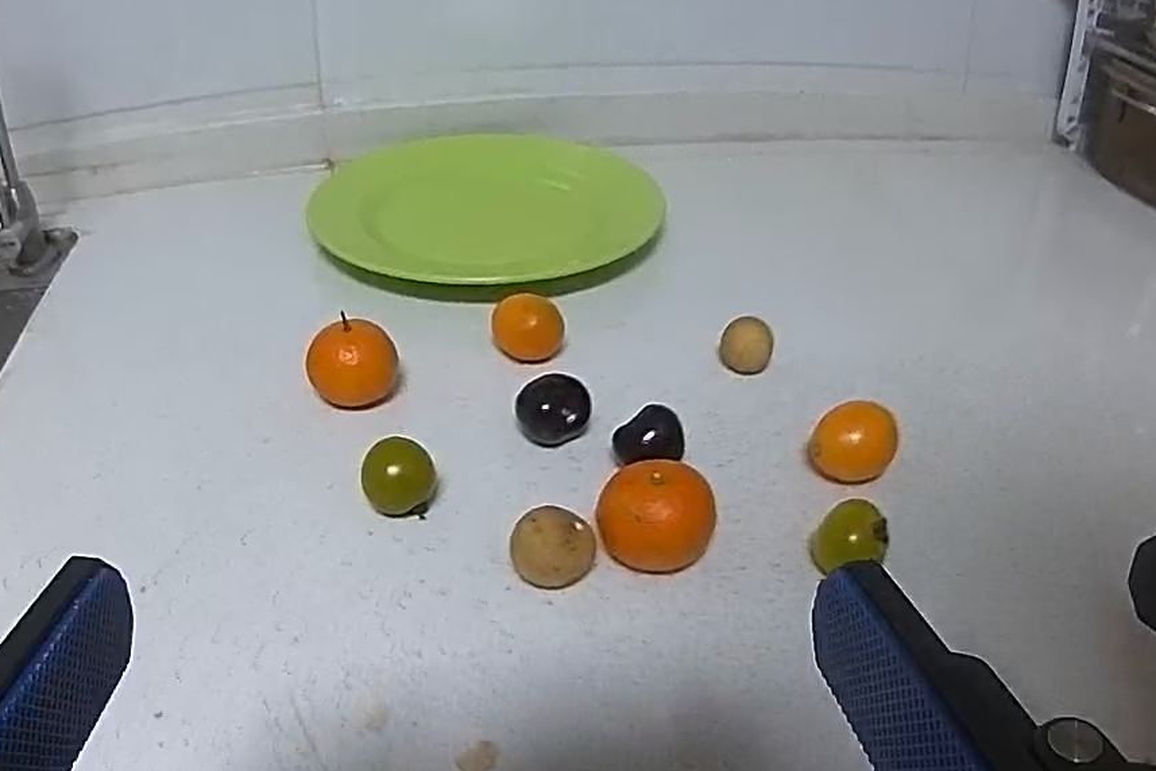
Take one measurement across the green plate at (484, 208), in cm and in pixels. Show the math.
True span ≈ 21.7 cm
Edge pixels: (306, 211), (664, 211)
Apparent span = 664 - 306 = 358 px
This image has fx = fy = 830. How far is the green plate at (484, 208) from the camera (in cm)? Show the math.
Distance from the camera = focal length · true span / apparent span = 830 · 21.7 / 358 = 50.3 cm
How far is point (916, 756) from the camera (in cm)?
7.4
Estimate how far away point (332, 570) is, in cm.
28.4
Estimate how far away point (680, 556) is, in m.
0.27
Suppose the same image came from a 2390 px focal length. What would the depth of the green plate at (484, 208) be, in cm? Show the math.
Distance from the camera = focal length · true span / apparent span = 2390 · 21.7 / 358 = 144.9 cm
